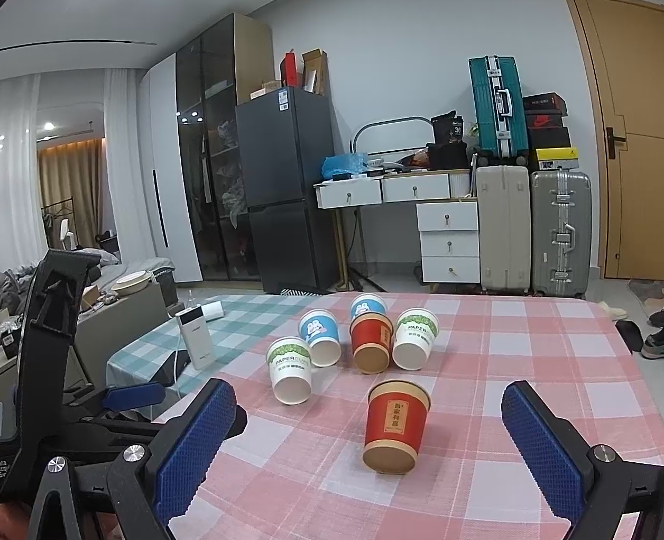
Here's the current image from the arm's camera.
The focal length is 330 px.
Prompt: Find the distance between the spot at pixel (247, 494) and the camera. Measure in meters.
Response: It's about 0.294 meters away.

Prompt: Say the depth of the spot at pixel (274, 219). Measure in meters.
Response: Maybe 2.511 meters.

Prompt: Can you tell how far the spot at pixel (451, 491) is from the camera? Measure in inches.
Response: Somewhere near 10.1 inches.

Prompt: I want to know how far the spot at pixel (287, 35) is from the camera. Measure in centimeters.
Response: It's roughly 259.4 centimeters from the lens.

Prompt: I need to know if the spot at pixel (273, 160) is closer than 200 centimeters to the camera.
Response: No.

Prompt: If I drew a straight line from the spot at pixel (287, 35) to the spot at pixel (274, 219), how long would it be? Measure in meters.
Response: Just about 1.940 meters.

